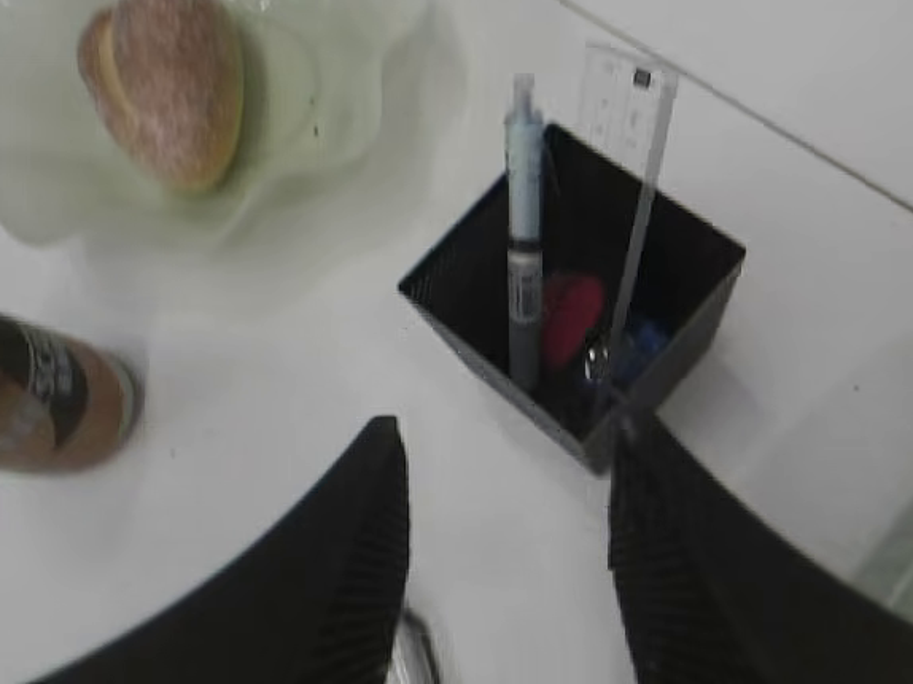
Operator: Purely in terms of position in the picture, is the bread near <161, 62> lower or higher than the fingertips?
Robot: higher
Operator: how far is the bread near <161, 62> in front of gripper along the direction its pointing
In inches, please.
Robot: 9.4 inches
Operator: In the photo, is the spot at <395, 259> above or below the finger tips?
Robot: above
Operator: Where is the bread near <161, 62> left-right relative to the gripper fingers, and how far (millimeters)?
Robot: 139 millimeters to the left
